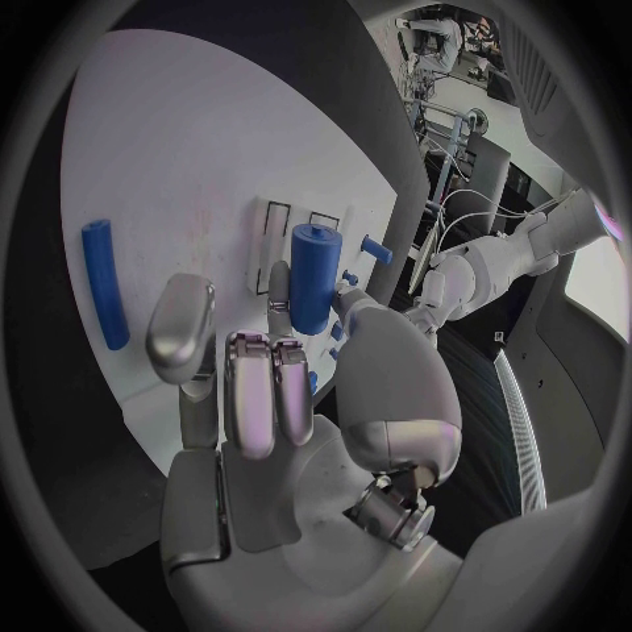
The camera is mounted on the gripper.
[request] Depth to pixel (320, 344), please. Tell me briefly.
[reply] 286 mm or so.
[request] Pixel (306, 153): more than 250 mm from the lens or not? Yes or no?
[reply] No
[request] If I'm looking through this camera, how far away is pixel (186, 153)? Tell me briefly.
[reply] 61 mm.
